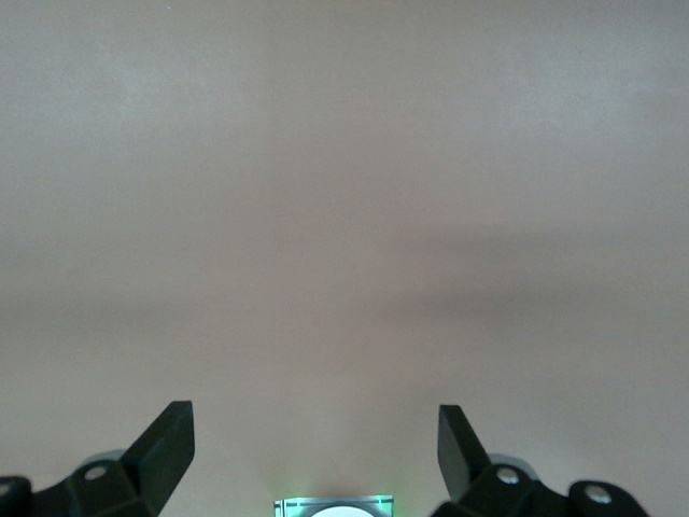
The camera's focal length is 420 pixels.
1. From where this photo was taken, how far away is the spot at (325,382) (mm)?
623 millimetres.
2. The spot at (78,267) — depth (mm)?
554 millimetres.
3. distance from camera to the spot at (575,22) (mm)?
504 millimetres.
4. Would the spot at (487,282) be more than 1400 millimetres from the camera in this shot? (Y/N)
N.
